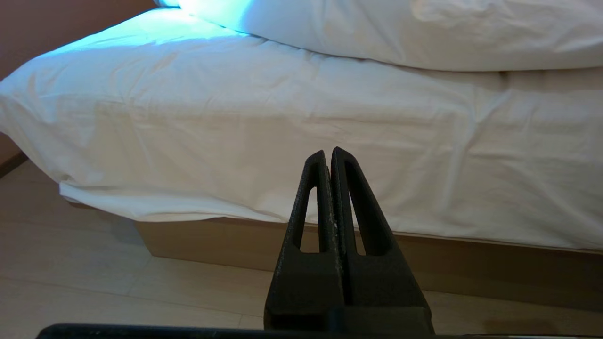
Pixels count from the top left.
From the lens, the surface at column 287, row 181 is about 22.0 inches away.
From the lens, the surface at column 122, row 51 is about 25.9 inches away.
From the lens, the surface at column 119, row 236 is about 39.6 inches away.
